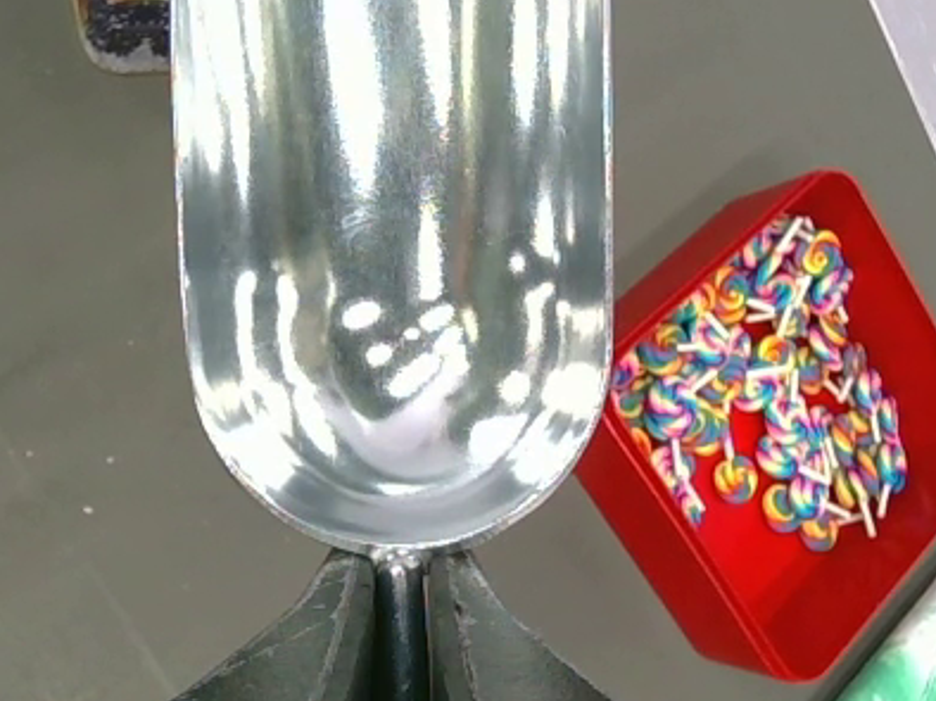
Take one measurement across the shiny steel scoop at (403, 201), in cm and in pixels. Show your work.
Real span ≈ 5.7 cm
Edges: (179, 201), (609, 201)
Apparent span = 609 - 179 = 430 px
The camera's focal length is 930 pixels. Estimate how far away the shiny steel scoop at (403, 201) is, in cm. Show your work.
Depth = focal length * real span / apparent span = 930 * 5.7 / 430 = 12.3 cm
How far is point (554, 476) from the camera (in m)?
0.127
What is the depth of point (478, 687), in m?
0.086
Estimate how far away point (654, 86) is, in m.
0.472
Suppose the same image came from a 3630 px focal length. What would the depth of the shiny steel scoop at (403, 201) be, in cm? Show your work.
Depth = focal length * real span / apparent span = 3630 * 5.7 / 430 = 48.1 cm
